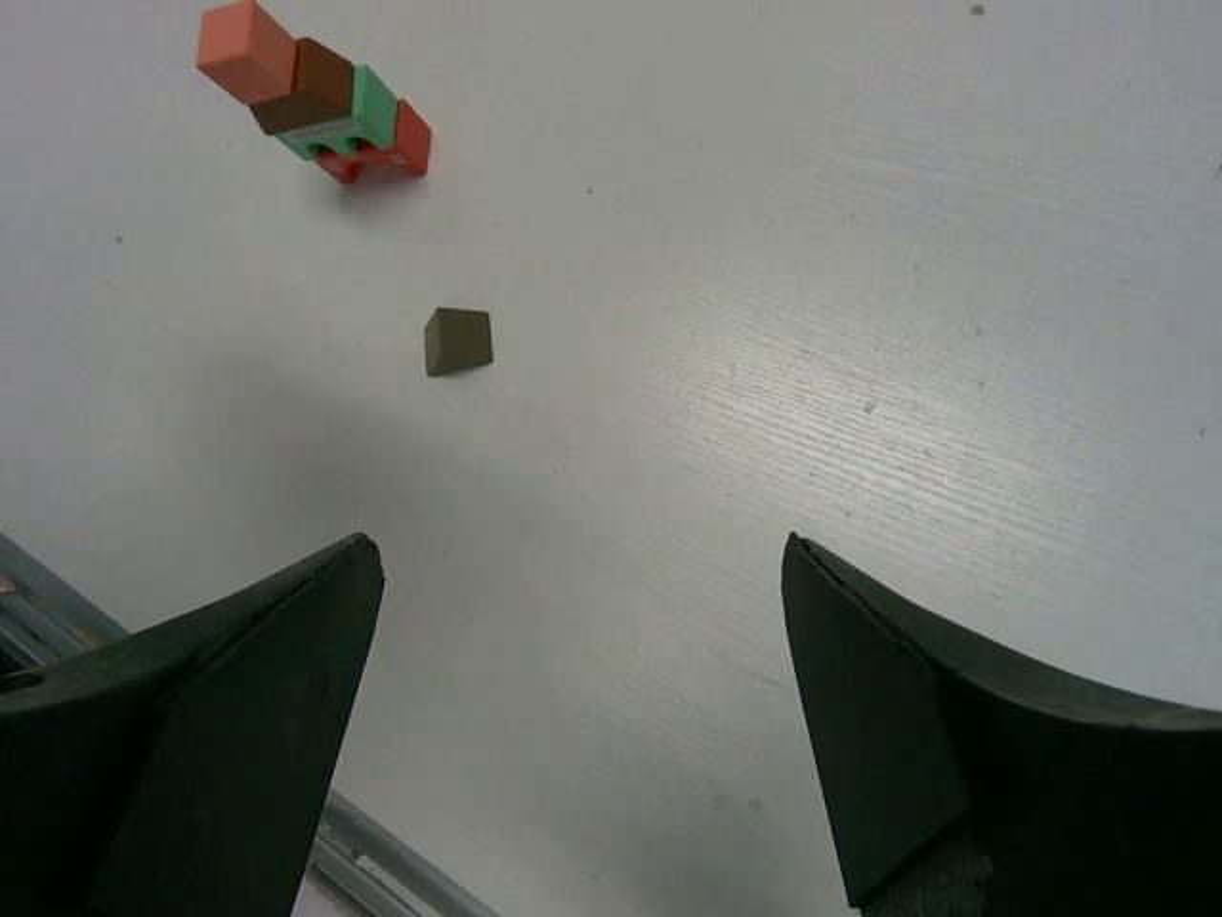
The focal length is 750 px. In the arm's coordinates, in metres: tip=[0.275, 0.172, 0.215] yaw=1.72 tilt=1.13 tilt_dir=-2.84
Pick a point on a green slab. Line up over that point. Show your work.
Green slab: at (375, 106)
Going straight down, the gripper lands at: (734, 600)
Error right in the image ≈ -0.170 m
Error up in the image ≈ 0.253 m
Image right, in the arm's axes = (cos(yaw), sin(yaw)) = (cos(1.72), sin(1.72)) = (-0.149, 0.989)
Image up, in the arm's axes = (-sin(yaw), cos(yaw)) = (-0.989, -0.149)
Move = error right · image right + error up · image up = -0.170 · (-0.149, 0.989) + 0.253 · (-0.989, -0.149) = (-0.225, -0.206) m
New position = tip + move = (0.275, 0.172) + (-0.225, -0.206) = (0.050, -0.034) m
Distance to move = √((-0.225)² + (-0.206)²) = 0.305 m
Lined up to begin with (within 0.02 m)? 0.305 ≥ 0.02, so no
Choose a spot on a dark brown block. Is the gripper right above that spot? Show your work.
Dark brown block: at (319, 96)
Going straight down, the gripper lands at: (734, 600)
Error right in the image ≈ -0.182 m
Error up in the image ≈ 0.241 m
Image right, in the arm's axes = (cos(yaw), sin(yaw)) = (cos(1.72), sin(1.72)) = (-0.149, 0.989)
Image up, in the arm's axes = (-sin(yaw), cos(yaw)) = (-0.989, -0.149)
Move = error right · image right + error up · image up = -0.182 · (-0.149, 0.989) + 0.241 · (-0.989, -0.149) = (-0.211, -0.216) m
New position = tip + move = (0.275, 0.172) + (-0.211, -0.216) = (0.064, -0.044) m
Distance to move = √((-0.211)² + (-0.216)²) = 0.302 m
Lined up (within 0.02 m)? 0.302 ≥ 0.02, so no
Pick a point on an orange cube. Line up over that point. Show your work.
Orange cube: at (249, 52)
Going straight down, the gripper lands at: (734, 600)
Error right in the image ≈ -0.190 m
Error up in the image ≈ 0.237 m
Image right, in the arm's axes = (cos(yaw), sin(yaw)) = (cos(1.72), sin(1.72)) = (-0.149, 0.989)
Image up, in the arm's axes = (-sin(yaw), cos(yaw)) = (-0.989, -0.149)
Move = error right · image right + error up · image up = -0.190 · (-0.149, 0.989) + 0.237 · (-0.989, -0.149) = (-0.206, -0.223) m
New position = tip + move = (0.275, 0.172) + (-0.206, -0.223) = (0.069, -0.051) m
Distance to move = √((-0.206)² + (-0.223)²) = 0.304 m
Lined up to begin with (within 0.02 m)? 0.304 ≥ 0.02, so no
